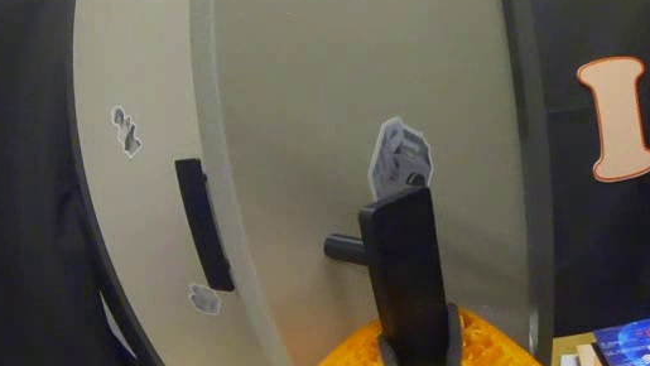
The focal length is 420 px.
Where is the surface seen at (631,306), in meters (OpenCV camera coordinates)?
(0.741, 0.389, 0.766)

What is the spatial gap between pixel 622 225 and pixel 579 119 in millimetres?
307

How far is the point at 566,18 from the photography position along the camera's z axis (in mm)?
683

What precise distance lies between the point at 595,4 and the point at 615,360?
830 mm

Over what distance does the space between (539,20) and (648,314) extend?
89.4cm

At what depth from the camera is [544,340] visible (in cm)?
31.2

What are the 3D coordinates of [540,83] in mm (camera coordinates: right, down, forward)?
(156, -82, 256)

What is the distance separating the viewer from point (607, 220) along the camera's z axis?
2.428 ft

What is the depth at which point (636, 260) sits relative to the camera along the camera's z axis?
74.0 centimetres

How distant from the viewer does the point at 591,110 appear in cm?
70.4

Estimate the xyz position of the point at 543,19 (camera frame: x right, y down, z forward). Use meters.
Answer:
(0.449, -0.395, 0.698)

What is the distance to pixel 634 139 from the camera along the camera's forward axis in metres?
0.69

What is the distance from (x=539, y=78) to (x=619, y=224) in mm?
722

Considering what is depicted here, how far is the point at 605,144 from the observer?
2.323 feet

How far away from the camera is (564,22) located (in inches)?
26.99

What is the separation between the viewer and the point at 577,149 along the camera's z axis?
0.73 metres
